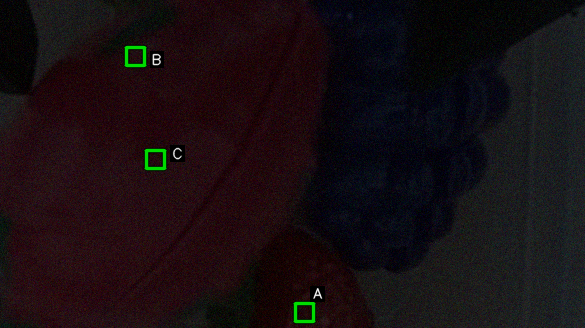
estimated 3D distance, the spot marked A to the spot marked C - 52 mm
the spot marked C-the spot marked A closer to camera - the spot marked C
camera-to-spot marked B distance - 102 mm
